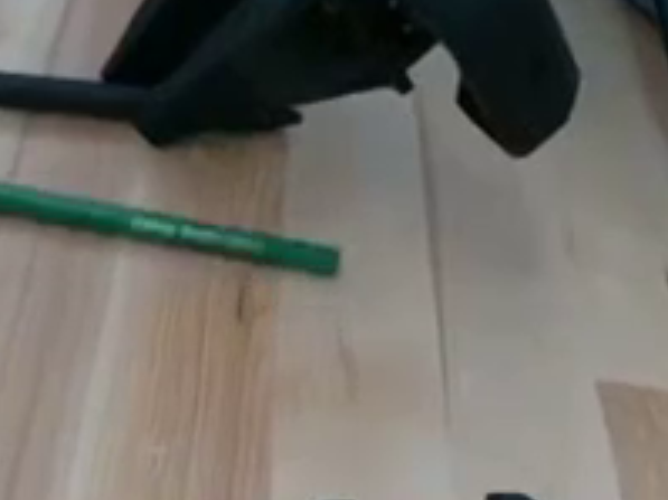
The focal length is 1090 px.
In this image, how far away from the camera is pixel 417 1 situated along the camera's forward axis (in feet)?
0.860

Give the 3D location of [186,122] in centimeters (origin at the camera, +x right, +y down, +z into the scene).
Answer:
(-4.4, -3.7, 32.7)

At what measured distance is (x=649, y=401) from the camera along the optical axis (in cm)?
29.7

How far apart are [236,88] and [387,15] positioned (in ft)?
0.160

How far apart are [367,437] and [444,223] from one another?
0.309 ft

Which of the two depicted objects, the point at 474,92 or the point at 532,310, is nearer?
the point at 474,92

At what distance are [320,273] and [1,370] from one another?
0.093 m

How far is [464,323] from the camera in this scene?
30.5 cm

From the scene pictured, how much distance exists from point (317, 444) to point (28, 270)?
8.9 centimetres

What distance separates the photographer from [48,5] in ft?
1.259

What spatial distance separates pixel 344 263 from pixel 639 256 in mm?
100

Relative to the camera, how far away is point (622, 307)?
326 millimetres

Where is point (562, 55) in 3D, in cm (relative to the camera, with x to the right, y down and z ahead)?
(5.7, -4.8, 27.9)

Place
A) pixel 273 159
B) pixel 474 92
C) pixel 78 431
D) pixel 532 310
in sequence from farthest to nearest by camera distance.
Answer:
pixel 273 159 → pixel 532 310 → pixel 474 92 → pixel 78 431

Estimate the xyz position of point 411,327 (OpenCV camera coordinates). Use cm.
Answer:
(2.1, 2.2, 29.9)

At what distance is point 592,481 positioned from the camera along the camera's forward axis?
27.0cm

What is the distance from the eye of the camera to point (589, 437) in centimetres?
28.1

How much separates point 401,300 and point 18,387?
0.358 feet

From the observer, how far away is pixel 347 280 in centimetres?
30.8

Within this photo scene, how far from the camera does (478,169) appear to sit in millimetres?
364

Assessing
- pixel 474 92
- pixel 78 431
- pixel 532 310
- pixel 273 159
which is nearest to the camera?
pixel 78 431

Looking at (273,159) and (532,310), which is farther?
(273,159)
